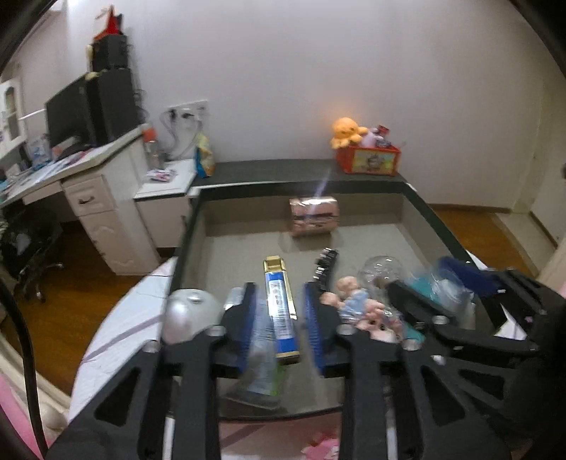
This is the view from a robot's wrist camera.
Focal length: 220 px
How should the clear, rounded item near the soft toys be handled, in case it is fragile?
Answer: Gently, with a light grip
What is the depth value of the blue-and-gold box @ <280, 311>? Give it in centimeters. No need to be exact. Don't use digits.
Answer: Thirteen centimetres.
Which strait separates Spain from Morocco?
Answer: The Strait of Gibraltar separates Spain from Morocco.
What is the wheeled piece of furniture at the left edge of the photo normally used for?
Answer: Sitting at a desk
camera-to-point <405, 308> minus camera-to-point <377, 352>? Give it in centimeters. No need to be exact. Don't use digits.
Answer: Three centimetres.
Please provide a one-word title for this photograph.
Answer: Gripper
